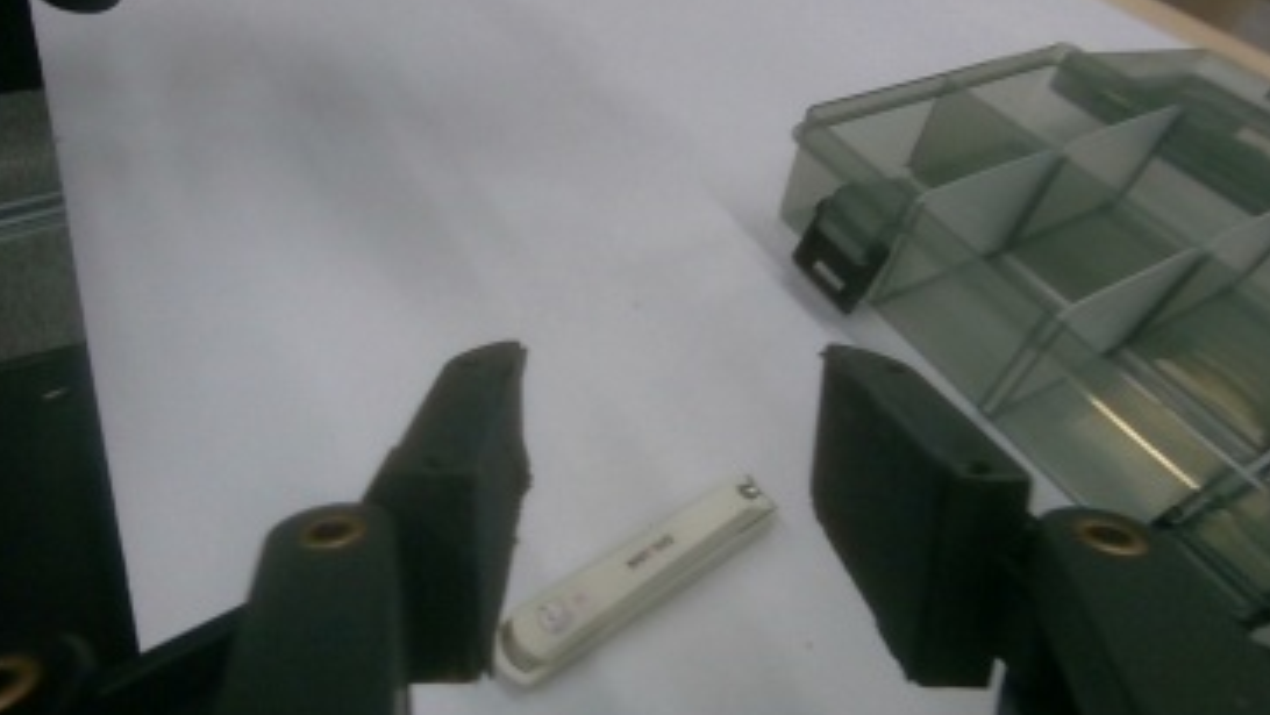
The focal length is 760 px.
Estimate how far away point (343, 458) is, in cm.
18.7
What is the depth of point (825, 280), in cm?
23.5
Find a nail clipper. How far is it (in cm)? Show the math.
Position in the image: (633, 580)
Opposite edges: (492, 668), (762, 489)
Apparent size = √((762 - 492)² + (668 - 489)²) = 324 px
Real size ≈ 7.3 cm
Distance from the camera = focal length · real size / apparent size = 760 · 7.3 / 324 = 17.1 cm
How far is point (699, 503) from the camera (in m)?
0.174
